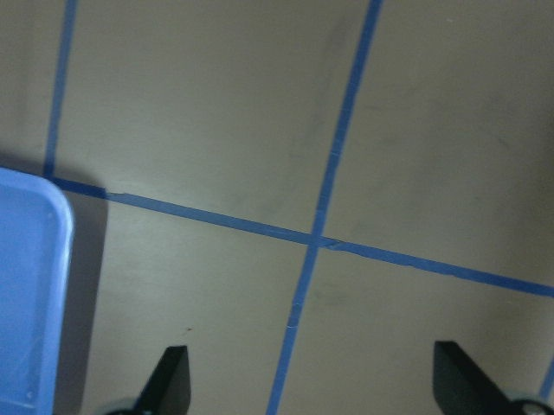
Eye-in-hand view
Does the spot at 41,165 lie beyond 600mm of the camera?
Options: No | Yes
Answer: No
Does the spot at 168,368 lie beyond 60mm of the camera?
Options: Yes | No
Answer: Yes
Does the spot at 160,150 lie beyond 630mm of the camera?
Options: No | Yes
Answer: No
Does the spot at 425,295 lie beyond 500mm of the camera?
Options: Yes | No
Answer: No
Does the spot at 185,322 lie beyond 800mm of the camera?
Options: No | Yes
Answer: No
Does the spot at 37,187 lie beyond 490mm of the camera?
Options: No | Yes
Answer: No
